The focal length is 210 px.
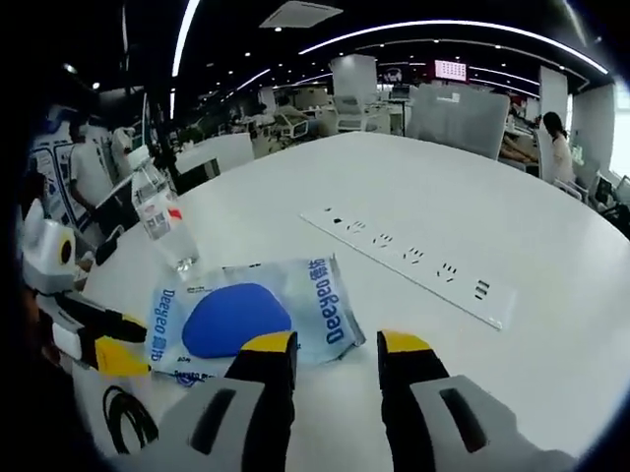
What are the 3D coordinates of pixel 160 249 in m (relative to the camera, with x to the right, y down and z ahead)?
(-0.223, 0.011, 0.204)

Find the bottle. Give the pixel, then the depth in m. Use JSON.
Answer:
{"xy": [165, 226], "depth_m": 0.195}

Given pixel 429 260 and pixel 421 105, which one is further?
pixel 421 105

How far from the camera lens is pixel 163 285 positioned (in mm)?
225

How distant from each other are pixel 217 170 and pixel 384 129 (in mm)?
2515

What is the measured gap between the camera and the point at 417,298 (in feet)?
0.594

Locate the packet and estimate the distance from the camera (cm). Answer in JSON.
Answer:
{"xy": [246, 315], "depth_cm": 16.7}

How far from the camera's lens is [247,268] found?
8.86 inches

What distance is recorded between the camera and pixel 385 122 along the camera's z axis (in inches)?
113.22

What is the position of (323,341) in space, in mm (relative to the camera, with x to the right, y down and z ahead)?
(-7, 79, 150)

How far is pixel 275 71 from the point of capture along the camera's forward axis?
12.864ft

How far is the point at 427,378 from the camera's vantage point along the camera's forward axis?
63 mm

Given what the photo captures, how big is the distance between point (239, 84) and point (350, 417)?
5939 mm

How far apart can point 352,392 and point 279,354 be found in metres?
0.080

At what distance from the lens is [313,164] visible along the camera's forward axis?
0.529 m

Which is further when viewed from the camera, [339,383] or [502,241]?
[502,241]

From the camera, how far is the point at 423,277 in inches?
7.84

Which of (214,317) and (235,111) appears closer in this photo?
(214,317)

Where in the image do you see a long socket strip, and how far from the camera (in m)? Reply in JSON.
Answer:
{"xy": [413, 258], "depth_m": 0.224}

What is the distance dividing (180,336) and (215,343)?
0.048 metres
